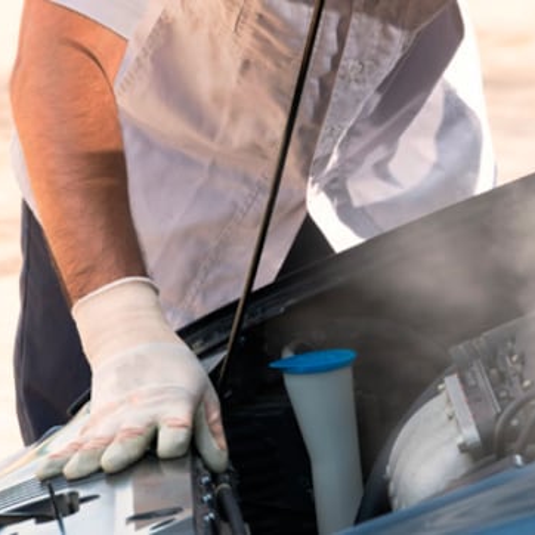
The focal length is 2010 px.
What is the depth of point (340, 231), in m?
2.569
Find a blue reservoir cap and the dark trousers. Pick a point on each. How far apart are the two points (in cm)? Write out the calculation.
Blue reservoir cap: pixel (315, 361), depth: about 197.6 cm
Dark trousers: pixel (58, 334), depth: about 264.9 cm
Difference in the image plane: about 39.1 cm
Depth difference = 264.9 - 197.6 = 67.3 cm
Straight-line distance = sqrt(difference in the image plane^2 + depth difference^2) = sqrt(39.1^2 + 67.3^2) = 77.8 cm
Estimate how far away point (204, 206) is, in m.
2.535
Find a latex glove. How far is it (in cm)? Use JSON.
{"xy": [138, 387], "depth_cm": 200.9}
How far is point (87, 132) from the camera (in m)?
2.328
